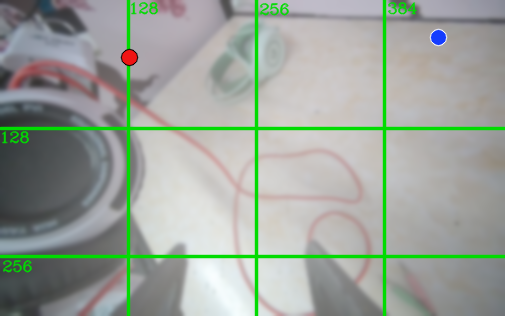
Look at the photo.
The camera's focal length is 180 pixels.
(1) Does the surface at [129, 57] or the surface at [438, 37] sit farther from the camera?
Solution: The surface at [129, 57]
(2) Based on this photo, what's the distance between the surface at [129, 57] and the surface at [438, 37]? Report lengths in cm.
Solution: 81.9 cm
